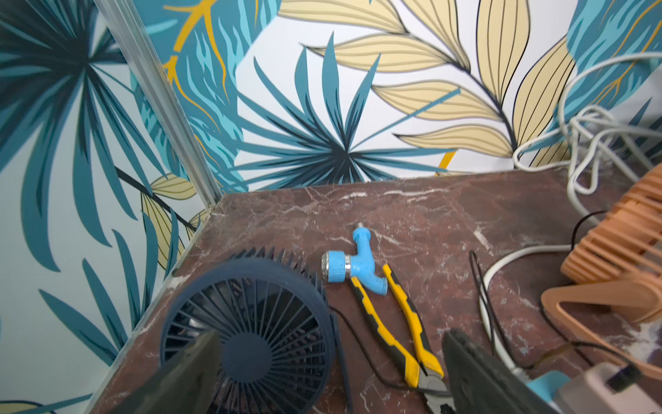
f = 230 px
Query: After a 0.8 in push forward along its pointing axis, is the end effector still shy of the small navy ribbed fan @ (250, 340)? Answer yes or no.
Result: Yes
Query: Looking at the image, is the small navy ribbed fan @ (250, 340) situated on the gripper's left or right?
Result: Left
